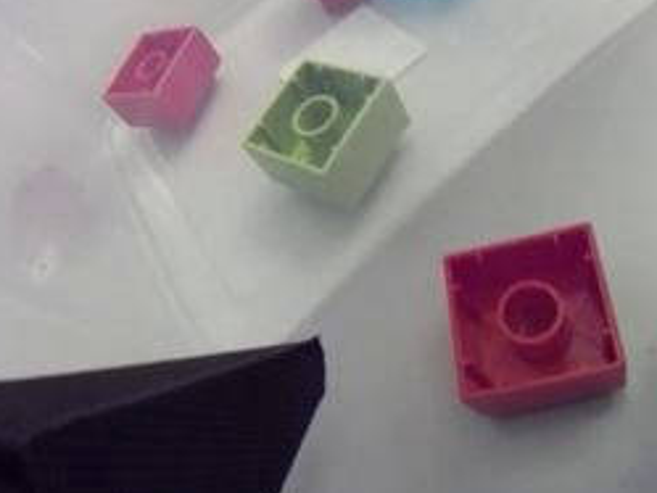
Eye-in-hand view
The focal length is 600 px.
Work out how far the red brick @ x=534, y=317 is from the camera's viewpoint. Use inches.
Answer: 4.6 in
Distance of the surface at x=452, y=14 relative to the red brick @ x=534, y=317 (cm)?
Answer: 11.4 cm
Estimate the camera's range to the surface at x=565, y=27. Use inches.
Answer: 6.4 in
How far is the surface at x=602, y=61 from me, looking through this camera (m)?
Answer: 0.151 m
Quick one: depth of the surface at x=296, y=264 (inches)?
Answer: 6.6 in
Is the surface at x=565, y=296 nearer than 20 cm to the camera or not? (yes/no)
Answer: yes
